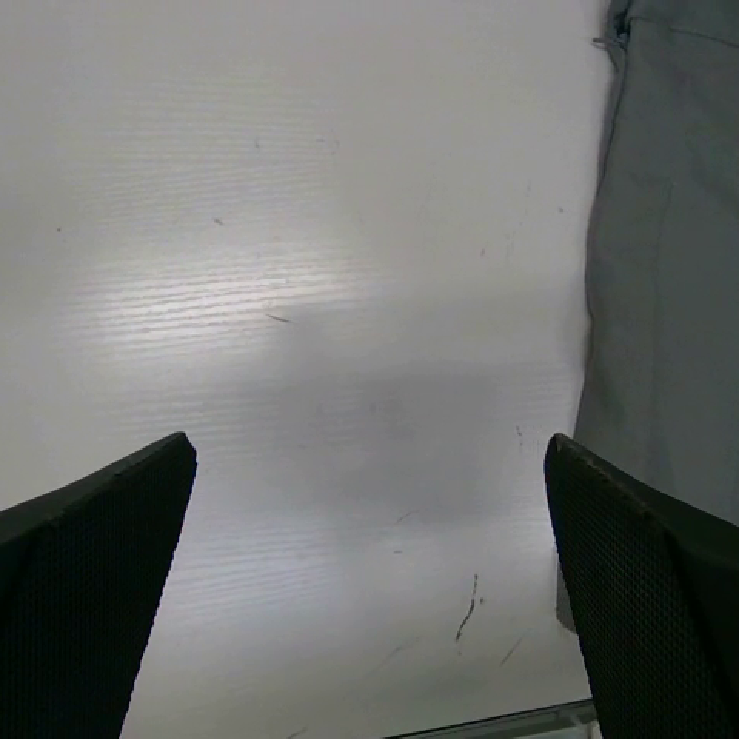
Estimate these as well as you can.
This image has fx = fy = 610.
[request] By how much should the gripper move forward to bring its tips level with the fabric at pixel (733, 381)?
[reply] 5.3 inches.
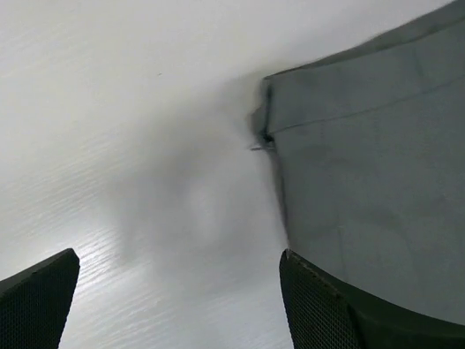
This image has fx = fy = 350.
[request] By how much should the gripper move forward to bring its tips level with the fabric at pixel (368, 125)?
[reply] 5.8 inches.
